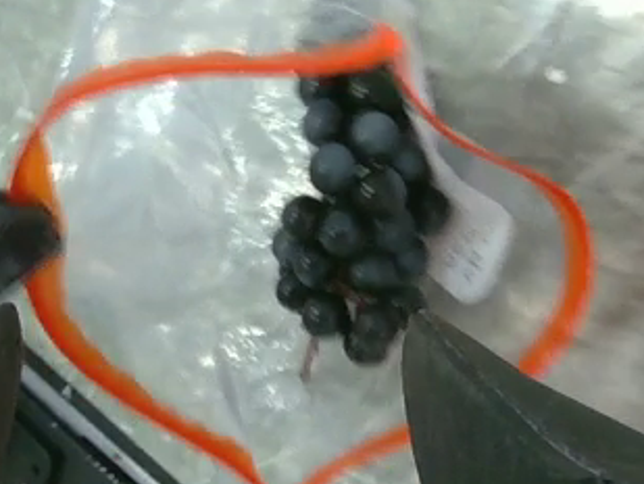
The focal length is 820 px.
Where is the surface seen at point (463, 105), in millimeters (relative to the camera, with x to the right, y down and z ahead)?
(54, -53, 324)

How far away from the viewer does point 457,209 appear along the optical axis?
0.324 m

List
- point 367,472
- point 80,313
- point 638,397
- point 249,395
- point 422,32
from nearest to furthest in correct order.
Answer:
1. point 638,397
2. point 422,32
3. point 367,472
4. point 249,395
5. point 80,313

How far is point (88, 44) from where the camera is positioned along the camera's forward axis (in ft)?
1.393

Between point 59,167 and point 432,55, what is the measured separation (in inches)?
8.81

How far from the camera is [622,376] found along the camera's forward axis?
30.4 centimetres

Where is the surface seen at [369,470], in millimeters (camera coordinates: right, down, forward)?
(20, 98, 359)

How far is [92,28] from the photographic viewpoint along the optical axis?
16.59 inches

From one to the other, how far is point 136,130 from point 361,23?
13.5cm

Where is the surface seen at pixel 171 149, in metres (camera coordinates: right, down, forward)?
(-0.075, -0.046, 0.401)

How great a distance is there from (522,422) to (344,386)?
10.66 inches

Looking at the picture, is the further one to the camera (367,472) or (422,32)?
(367,472)

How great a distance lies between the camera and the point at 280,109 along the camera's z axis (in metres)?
0.367

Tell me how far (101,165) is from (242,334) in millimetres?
123

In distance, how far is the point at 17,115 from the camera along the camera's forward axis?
0.458 meters

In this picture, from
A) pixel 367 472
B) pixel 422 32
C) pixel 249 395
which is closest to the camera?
pixel 422 32

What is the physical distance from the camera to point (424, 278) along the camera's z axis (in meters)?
0.338

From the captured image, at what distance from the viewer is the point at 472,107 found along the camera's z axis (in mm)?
322

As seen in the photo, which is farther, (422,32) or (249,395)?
(249,395)

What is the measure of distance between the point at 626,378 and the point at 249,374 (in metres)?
0.166

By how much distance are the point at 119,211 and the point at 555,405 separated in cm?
35.0

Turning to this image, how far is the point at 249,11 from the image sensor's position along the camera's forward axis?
0.371 metres
